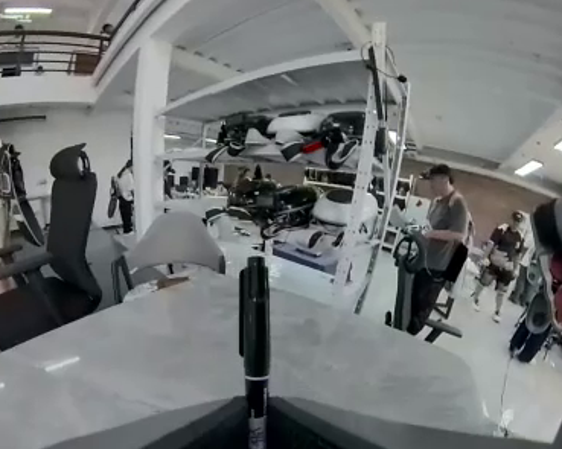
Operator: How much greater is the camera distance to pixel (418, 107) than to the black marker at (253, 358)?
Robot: 349 cm
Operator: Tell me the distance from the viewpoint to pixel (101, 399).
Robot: 17 cm
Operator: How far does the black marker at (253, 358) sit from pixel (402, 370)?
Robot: 34 cm
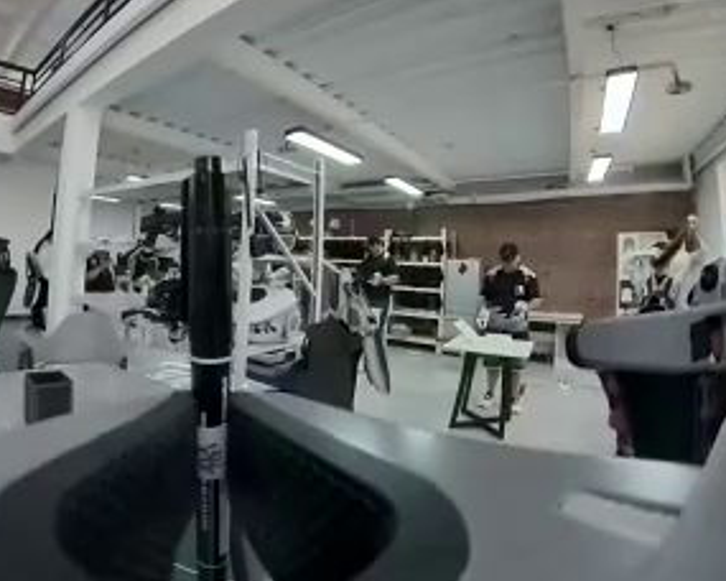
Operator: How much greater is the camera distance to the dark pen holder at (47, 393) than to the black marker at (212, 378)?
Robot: 52 cm
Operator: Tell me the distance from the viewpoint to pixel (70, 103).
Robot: 245 cm
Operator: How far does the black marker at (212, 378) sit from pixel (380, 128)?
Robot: 446 cm
